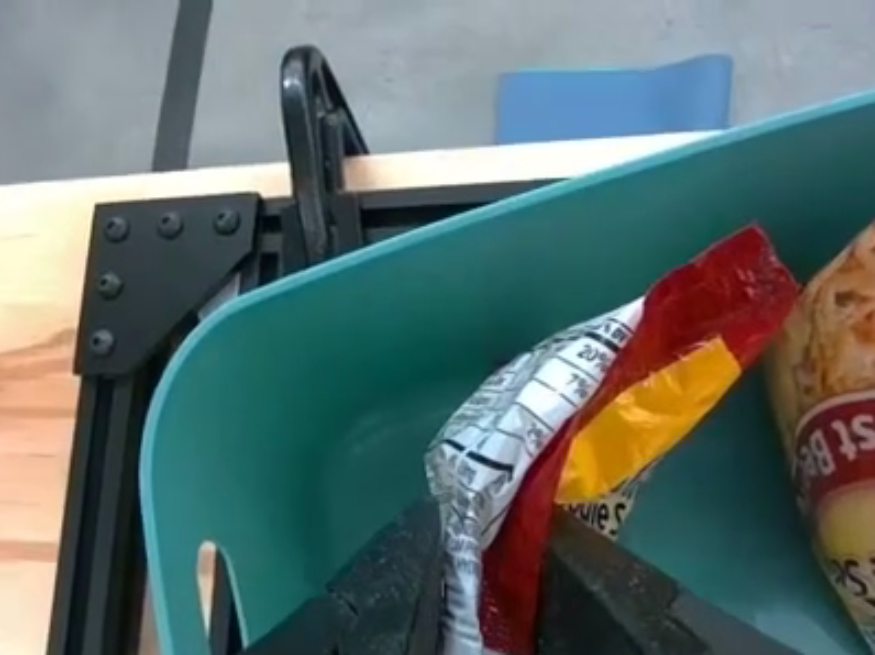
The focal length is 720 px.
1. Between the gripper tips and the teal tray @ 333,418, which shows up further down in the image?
the gripper tips
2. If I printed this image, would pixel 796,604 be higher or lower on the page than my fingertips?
lower
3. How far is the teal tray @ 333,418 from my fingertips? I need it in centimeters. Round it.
11 centimeters
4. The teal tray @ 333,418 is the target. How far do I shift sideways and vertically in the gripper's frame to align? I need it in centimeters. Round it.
3 centimeters to the left, 2 centimeters down
